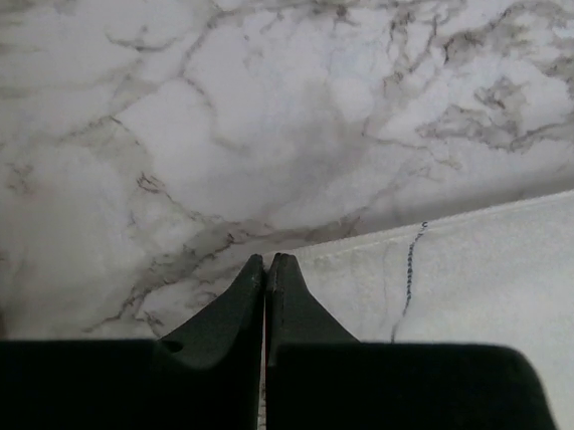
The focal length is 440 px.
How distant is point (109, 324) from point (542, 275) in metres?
0.242

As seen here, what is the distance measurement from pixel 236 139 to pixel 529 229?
17.6 centimetres

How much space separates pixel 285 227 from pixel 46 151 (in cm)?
12.5

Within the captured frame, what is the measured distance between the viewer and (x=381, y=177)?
24.0cm

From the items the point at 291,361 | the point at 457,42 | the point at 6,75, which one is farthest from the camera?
the point at 457,42

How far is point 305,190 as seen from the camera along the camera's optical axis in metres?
0.234

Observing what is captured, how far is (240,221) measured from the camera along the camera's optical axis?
0.229m

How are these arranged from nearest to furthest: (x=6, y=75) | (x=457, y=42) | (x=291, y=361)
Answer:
(x=291, y=361)
(x=6, y=75)
(x=457, y=42)

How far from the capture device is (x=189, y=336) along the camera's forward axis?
0.263ft

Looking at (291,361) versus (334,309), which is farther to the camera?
(334,309)

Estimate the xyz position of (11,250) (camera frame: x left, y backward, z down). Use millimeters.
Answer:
(135, -213, 18)

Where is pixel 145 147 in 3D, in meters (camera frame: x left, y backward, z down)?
(0.072, -0.221, -0.034)

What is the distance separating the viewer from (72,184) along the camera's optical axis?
0.216 m

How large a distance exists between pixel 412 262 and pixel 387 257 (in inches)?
0.59

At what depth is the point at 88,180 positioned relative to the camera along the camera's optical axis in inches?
8.56

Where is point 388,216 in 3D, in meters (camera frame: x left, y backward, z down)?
(-0.056, -0.241, 0.001)

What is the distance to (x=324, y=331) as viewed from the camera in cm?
8.4

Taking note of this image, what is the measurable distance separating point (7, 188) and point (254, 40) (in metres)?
0.144

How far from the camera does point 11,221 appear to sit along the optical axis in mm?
213

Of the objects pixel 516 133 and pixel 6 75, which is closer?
pixel 6 75

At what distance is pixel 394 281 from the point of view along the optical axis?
24.1 cm

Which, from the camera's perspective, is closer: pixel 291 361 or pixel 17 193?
pixel 291 361

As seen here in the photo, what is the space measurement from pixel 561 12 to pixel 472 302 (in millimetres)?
180
